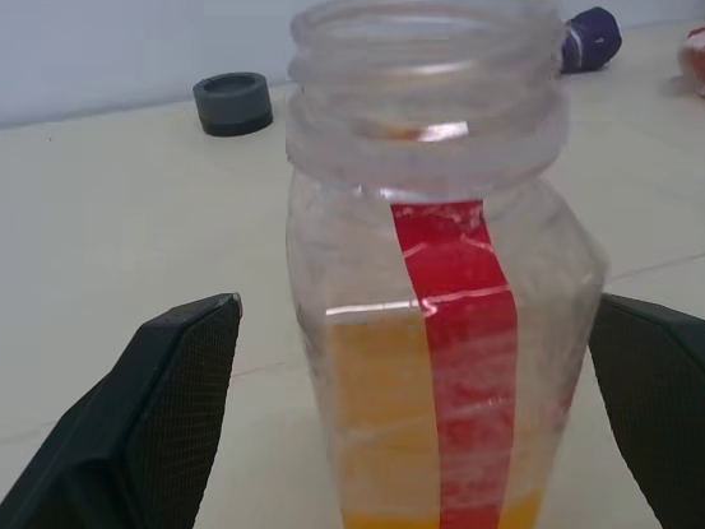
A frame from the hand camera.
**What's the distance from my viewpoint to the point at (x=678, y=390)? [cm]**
6.9 cm

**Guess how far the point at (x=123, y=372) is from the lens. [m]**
0.067 m

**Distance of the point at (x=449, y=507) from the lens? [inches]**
3.2 in

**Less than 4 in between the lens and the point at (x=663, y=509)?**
yes

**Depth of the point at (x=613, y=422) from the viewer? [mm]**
86 mm

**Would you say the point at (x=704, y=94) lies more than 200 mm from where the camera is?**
yes

